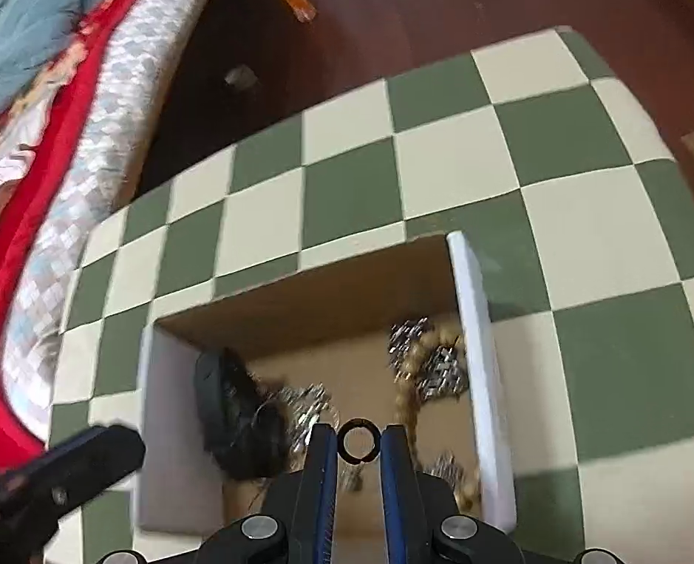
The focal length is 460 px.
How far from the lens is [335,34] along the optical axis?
1265 mm

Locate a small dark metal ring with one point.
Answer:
[358, 439]

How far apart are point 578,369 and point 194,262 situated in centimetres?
29.4

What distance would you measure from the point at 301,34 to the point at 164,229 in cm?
123.2

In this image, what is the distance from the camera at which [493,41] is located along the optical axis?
0.966m

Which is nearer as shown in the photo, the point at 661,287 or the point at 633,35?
the point at 661,287

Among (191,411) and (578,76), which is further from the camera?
(578,76)

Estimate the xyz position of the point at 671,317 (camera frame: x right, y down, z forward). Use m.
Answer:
(0.163, 0.014, 0.186)

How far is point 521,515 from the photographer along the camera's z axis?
0.595ft

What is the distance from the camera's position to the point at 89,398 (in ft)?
1.172

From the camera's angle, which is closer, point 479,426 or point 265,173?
point 479,426

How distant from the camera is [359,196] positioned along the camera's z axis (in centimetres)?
30.9

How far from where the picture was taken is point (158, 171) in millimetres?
1345

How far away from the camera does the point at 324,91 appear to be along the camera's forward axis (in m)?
1.144

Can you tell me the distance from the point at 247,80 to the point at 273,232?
1182 mm

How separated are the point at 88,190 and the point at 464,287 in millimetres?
593

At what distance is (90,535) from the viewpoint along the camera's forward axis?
29.2cm

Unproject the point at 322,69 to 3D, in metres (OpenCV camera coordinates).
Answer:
(-0.071, -0.606, 1.200)
